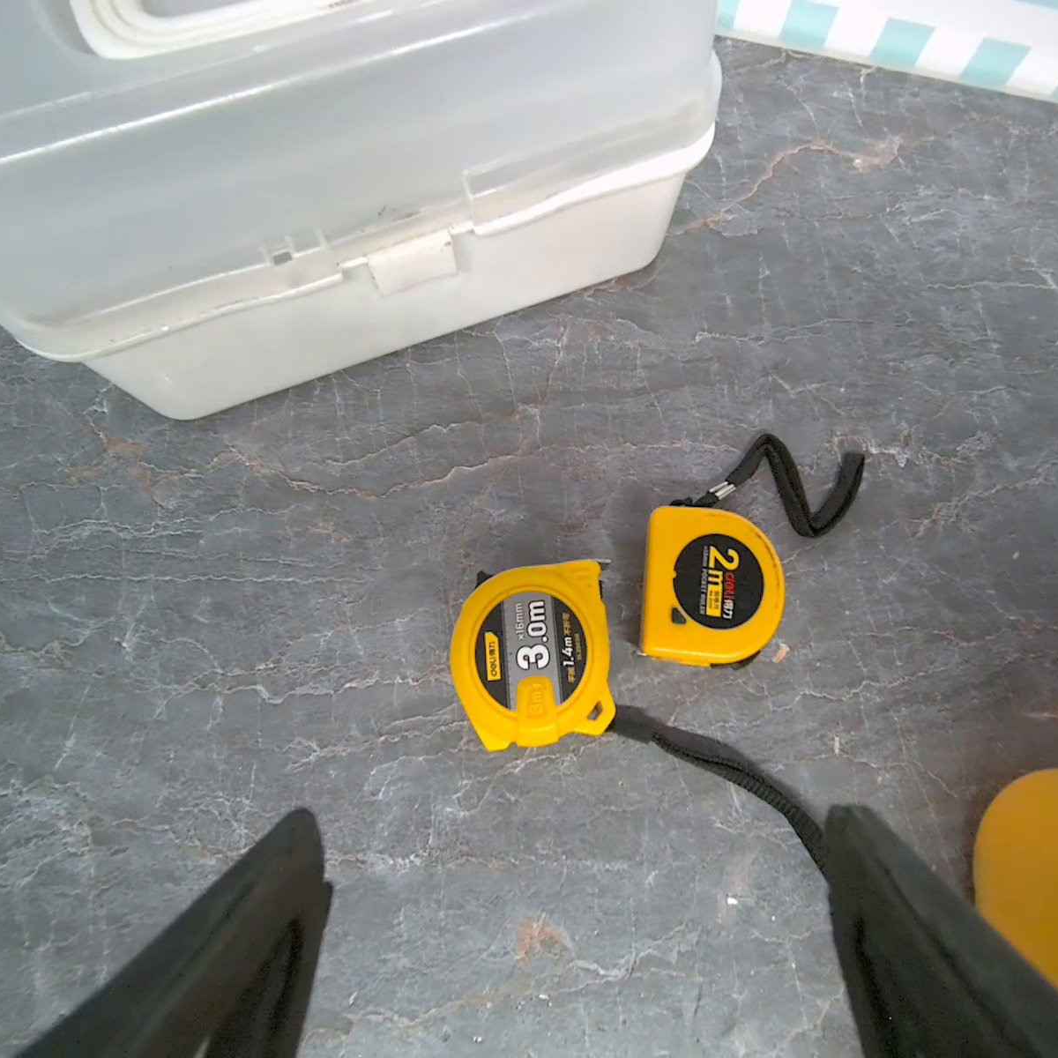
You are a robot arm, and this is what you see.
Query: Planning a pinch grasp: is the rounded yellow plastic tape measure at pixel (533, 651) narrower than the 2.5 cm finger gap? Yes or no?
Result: No.
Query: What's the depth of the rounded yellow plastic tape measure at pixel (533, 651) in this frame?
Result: 21.1 cm.
